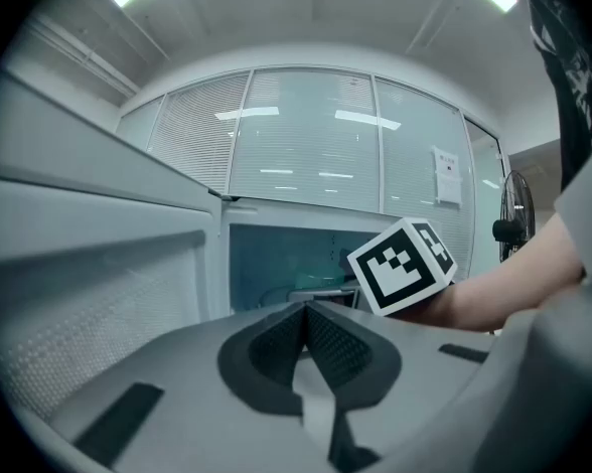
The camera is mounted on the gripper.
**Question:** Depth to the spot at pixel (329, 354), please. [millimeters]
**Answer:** I'd say 78 mm.

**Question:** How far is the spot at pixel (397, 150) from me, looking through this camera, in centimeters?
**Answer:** Roughly 90.6 cm from the viewpoint.

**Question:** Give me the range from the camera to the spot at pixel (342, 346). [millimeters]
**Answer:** Close to 70 mm.

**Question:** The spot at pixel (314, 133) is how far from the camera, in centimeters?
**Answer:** Somewhere near 94.0 cm.

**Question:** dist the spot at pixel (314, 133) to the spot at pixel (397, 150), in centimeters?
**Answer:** About 64.0 cm.

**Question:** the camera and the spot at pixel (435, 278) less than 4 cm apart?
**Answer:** no

